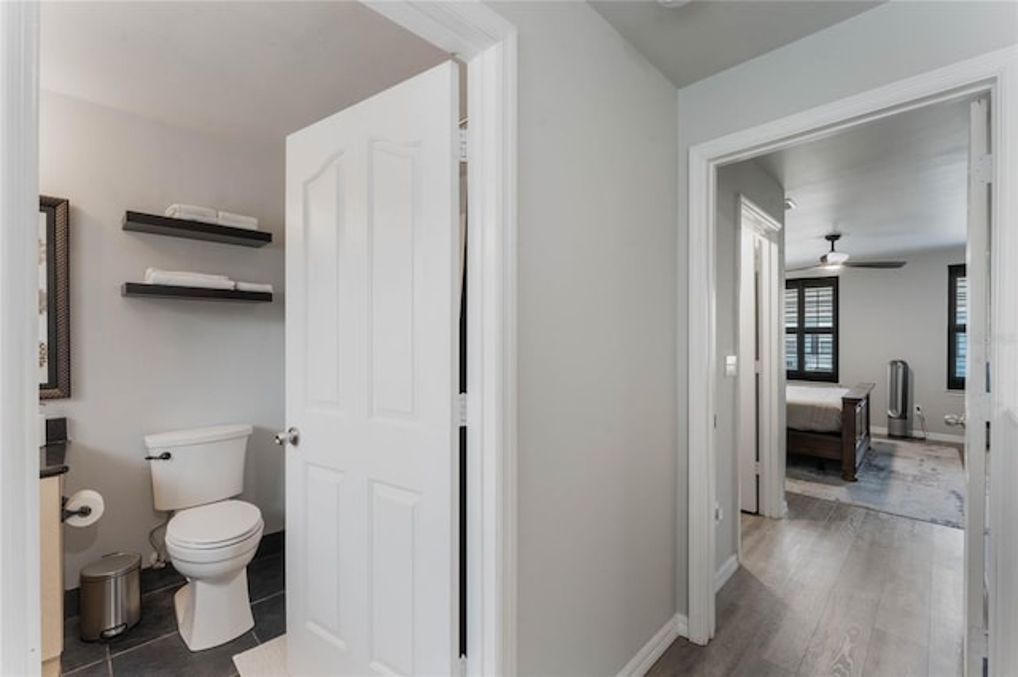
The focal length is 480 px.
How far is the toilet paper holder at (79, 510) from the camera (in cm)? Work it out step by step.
Endpoints: (61, 509), (91, 509)
True span: about 12.9 cm
Span in the image = 91 - 61 = 30 px
Distance = focal length * true span / span in the image = 480 * 12.9 / 30 = 206.4 cm
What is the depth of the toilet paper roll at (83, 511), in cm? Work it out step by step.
Endpoints: (62, 508), (105, 508)
True span: about 18.1 cm
Span in the image = 105 - 62 = 43 px
Distance = focal length * true span / span in the image = 480 * 18.1 / 43 = 202.0 cm
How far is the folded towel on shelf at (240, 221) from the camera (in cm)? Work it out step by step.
Endpoints: (217, 217), (258, 224)
True span: about 22.9 cm
Span in the image = sqrt((258 - 217)^2 + (224 - 217)^2) = 42 px
Distance = focal length * true span / span in the image = 480 * 22.9 / 42 = 261.7 cm
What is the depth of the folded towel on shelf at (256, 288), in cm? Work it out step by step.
Endpoints: (235, 285), (273, 289)
True span: about 21.3 cm
Span in the image = sqrt((273 - 235)^2 + (289 - 285)^2) = 38 px
Distance = focal length * true span / span in the image = 480 * 21.3 / 38 = 269.1 cm
